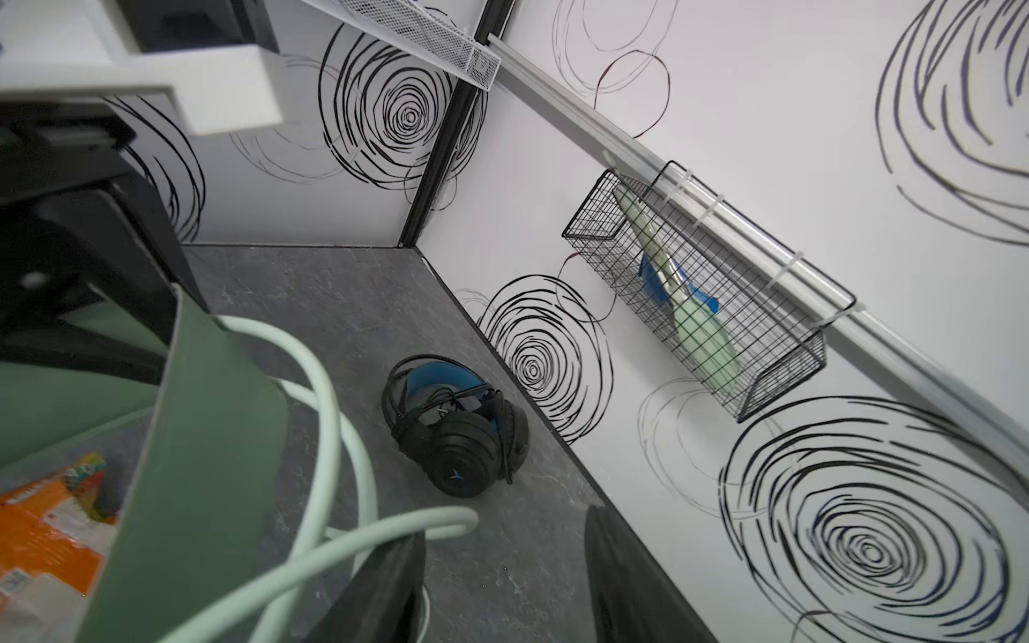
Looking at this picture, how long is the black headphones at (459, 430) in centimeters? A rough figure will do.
I'd put the black headphones at (459, 430) at 24 cm.
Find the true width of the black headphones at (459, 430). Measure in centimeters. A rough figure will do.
Around 15 cm, I'd say.
